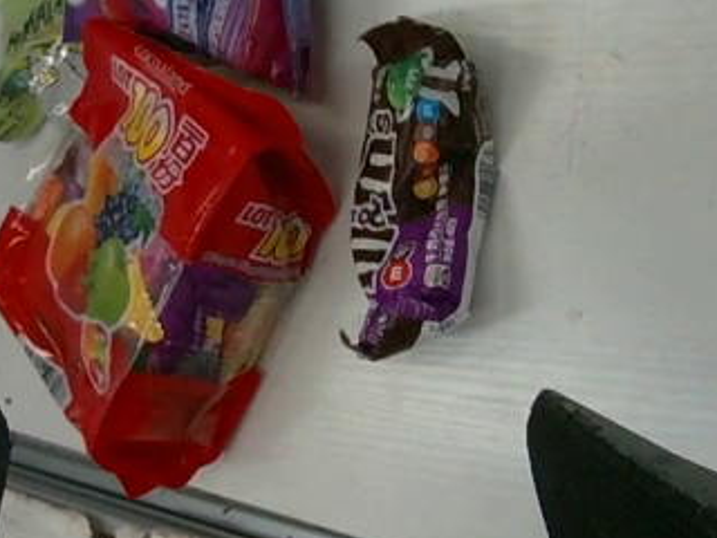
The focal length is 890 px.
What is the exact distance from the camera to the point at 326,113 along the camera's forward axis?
1.149 feet

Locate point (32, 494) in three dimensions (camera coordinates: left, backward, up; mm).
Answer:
(178, -465, -123)

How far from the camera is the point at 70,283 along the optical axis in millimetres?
362

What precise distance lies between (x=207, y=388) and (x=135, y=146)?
3.92 inches

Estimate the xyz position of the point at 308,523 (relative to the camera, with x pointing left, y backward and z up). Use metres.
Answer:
(0.021, -0.367, -0.106)

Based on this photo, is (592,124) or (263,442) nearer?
(592,124)

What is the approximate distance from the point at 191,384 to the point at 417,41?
6.07 inches

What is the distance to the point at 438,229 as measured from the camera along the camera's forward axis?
29.9cm

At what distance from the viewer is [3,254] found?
0.39m

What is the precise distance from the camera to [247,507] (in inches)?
15.24

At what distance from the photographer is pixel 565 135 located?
0.964ft

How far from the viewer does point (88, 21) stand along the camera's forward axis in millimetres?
366

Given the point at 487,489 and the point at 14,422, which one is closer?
the point at 487,489

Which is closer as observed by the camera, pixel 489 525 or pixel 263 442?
pixel 489 525

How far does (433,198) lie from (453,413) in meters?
0.08

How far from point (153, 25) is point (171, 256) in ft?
0.33

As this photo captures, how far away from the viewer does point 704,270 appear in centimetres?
27.1

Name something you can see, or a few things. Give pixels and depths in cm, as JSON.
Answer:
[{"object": "red candy bag", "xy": [153, 243], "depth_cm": 32.3}, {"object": "dark brown candy packet", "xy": [424, 191], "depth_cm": 30.7}]
